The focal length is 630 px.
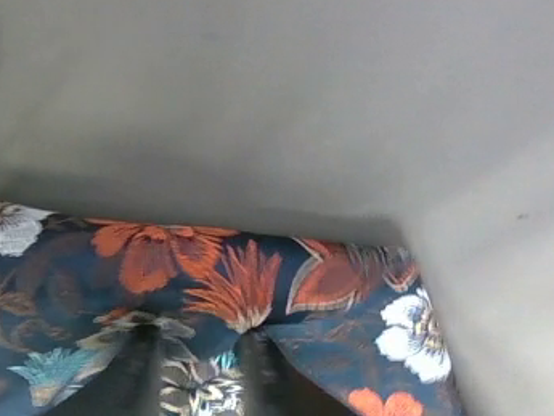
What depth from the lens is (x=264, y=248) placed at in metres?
0.130

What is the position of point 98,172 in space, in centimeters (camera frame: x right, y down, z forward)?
(-3.6, -0.7, 12.2)

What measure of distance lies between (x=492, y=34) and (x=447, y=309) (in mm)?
62

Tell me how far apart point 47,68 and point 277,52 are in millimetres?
41

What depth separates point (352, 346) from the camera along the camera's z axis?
5.50 inches

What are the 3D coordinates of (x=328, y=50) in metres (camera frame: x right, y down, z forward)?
(0.009, -0.027, 0.114)

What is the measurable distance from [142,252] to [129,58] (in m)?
0.039

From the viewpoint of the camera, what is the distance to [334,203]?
13.0cm

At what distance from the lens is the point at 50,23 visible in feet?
0.350

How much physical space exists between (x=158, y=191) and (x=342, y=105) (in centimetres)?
4.0

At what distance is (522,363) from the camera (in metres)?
0.159

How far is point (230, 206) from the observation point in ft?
0.423

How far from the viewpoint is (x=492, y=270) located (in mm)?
142

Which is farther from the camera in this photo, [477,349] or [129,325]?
[477,349]

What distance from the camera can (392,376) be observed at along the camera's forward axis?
0.144 m

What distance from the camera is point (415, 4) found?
0.111m

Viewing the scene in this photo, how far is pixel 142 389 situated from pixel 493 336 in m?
0.085

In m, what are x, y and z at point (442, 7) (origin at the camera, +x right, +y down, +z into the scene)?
(0.027, -0.033, 0.111)

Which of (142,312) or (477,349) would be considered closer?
(142,312)

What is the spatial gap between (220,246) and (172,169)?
19 millimetres

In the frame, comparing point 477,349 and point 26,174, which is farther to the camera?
point 477,349
